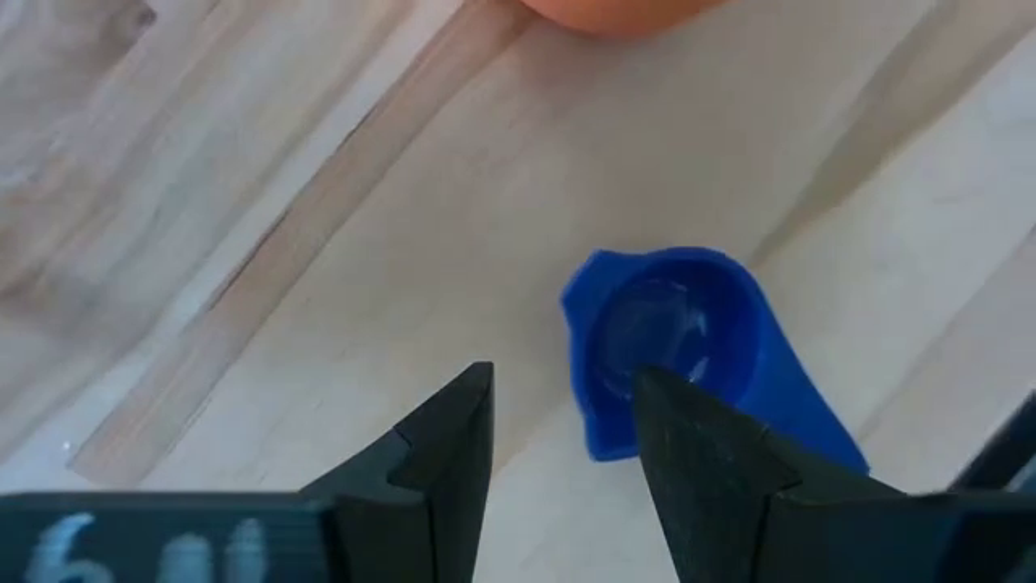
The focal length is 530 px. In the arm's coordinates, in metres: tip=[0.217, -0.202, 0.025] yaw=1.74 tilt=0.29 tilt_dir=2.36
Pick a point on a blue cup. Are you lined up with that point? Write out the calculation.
Blue cup: pixel (672, 350)
Going straight down, the gripper lands at: (528, 343)
Offset right in the picture ≈ 0.038 m
Offset up in the picture ≈ -0.002 m
Picture right, in the arm's axes = (cos(yaw), sin(yaw)) = (cos(1.74), sin(1.74)) = (-0.168, 0.986)
Picture up, in the arm's axes = (-sin(yaw), cos(yaw)) = (-0.986, -0.168)
Move = offset right × picture right + offset up × picture up = 0.038 × (-0.168, 0.986) + (-0.002) × (-0.986, -0.168) = (-0.004, 0.038) m
New position = tip + move = (0.217, -0.202) + (-0.004, 0.038) = (0.213, -0.164) m
Length of the move = √((-0.004)² + 0.038²) = 0.038 m
Lined up (within 0.02 m)? 0.038 ≥ 0.02, so no
